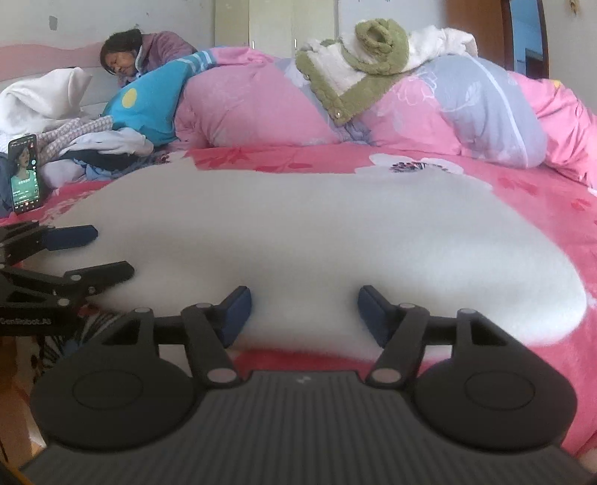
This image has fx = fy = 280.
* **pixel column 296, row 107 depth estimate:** 0.61 m
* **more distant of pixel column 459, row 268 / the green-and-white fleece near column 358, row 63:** the green-and-white fleece near column 358, row 63
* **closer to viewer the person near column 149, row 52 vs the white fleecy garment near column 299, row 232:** the white fleecy garment
